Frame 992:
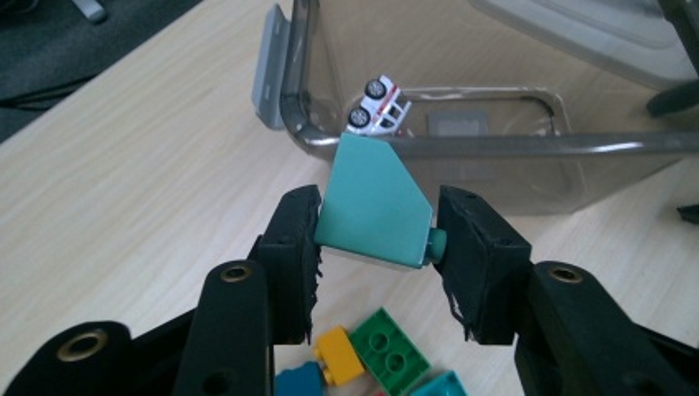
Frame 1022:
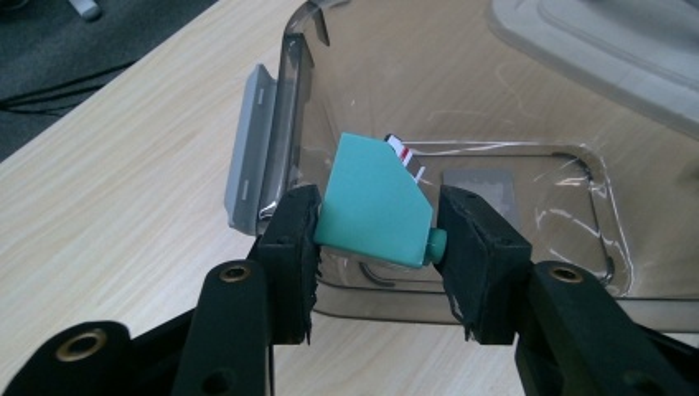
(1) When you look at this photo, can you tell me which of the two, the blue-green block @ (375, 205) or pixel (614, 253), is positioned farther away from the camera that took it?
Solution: pixel (614, 253)
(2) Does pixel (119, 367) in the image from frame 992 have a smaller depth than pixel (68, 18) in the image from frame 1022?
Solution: yes
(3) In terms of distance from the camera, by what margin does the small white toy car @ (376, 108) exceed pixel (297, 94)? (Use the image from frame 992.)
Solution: 9.5 centimetres
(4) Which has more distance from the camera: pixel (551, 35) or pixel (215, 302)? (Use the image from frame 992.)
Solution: pixel (551, 35)
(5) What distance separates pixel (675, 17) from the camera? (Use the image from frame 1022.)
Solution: 30.8 centimetres
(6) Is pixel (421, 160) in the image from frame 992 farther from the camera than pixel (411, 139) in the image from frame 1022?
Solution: no
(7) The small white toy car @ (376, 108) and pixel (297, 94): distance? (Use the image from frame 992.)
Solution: 10.8 centimetres
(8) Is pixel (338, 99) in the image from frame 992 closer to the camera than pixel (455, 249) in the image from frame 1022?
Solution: no
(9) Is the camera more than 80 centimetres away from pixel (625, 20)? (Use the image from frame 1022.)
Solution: no
